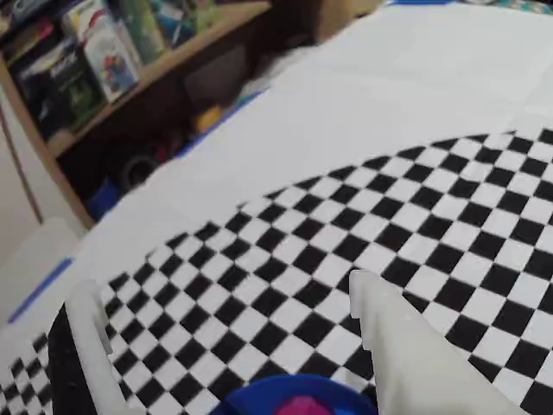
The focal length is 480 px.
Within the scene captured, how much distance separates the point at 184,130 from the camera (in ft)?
4.105

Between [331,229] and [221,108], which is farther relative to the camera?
[221,108]

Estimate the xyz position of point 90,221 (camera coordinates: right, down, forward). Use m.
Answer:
(-0.479, 0.039, 0.932)

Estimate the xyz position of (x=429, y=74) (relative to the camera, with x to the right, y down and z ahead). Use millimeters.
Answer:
(123, -134, 463)

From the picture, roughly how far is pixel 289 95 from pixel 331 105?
6.8 cm

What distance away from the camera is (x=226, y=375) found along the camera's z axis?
0.273 meters

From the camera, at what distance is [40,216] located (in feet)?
3.383

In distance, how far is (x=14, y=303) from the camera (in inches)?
32.81

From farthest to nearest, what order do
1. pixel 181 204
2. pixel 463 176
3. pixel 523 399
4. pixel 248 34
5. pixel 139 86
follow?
1. pixel 248 34
2. pixel 139 86
3. pixel 181 204
4. pixel 463 176
5. pixel 523 399

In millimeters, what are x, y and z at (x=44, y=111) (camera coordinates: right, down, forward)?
(-520, -180, 771)

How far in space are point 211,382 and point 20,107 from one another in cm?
73.3

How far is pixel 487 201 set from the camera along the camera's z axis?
308mm

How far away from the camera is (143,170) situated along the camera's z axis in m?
1.126

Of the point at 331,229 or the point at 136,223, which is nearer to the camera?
the point at 331,229

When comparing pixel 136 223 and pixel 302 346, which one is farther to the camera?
pixel 136 223

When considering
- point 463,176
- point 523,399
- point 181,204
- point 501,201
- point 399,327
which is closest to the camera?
point 399,327

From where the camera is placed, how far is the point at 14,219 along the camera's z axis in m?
1.010

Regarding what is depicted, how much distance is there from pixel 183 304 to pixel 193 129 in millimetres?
1001

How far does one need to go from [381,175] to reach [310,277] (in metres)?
0.104

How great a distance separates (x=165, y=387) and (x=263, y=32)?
4.074ft

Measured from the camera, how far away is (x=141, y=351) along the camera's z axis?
311 mm

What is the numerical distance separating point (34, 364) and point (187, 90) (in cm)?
103.8

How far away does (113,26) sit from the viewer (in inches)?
30.78
